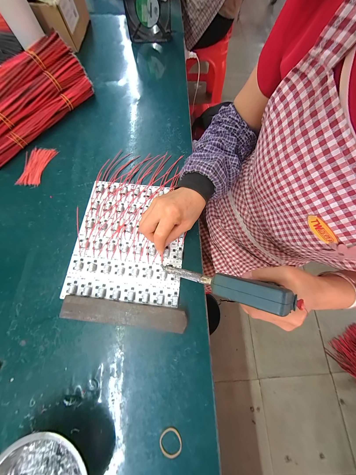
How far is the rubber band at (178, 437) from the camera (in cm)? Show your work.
Opposite edges: (170, 426), (170, 459)
Real size ≈ 4.5 cm
Apparent size = 459 - 426 = 33 px
Focal length ≈ 160 px
Distance = focal length × real size / apparent size = 160 × 4.5 / 33 = 21.8 cm
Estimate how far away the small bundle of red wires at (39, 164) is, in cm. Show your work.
Opposite edges: (15, 184), (57, 151)
Real size ≈ 12.0 cm
Apparent size = √((57 - 15)² + (184 - 151)²) = 53 px
Distance = focal length × real size / apparent size = 160 × 12.0 / 53 = 36.2 cm
